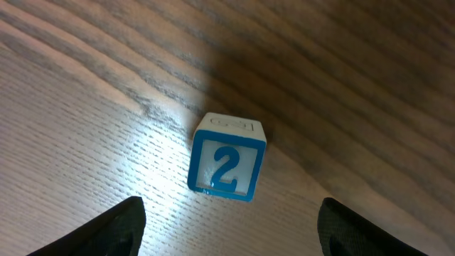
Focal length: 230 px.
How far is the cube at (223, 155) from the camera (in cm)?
9.4
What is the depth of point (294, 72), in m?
0.12
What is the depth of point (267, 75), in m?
0.12
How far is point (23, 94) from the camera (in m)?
0.12
